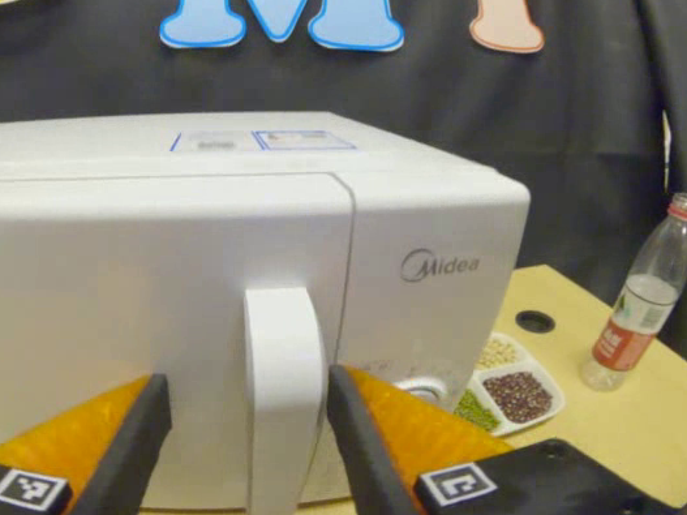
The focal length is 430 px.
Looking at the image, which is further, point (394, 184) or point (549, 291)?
point (549, 291)

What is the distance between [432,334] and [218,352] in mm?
81

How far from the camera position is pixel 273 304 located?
12.4cm

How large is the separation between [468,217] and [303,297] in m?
0.06

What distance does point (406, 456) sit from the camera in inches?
3.64

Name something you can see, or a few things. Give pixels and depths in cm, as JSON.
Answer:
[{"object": "white microwave", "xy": [35, 300], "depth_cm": 10.5}, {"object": "dish", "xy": [506, 385], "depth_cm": 40.1}]

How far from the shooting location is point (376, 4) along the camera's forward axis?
1.607 ft

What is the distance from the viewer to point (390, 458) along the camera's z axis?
0.305 feet

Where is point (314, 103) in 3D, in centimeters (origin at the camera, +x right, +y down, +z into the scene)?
(-3.2, -23.2, 52.1)

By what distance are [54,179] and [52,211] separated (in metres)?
0.02

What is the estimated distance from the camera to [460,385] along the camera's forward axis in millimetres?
186

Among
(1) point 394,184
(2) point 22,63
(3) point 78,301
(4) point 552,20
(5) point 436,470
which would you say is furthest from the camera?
(4) point 552,20

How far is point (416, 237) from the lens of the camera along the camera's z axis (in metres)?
0.14

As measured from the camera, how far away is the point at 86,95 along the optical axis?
1.341ft

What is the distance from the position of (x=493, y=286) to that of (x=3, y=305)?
17.8cm

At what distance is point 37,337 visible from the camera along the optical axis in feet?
0.36

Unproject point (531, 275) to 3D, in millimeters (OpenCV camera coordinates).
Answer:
(322, 46, 663)

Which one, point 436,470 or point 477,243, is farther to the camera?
point 477,243
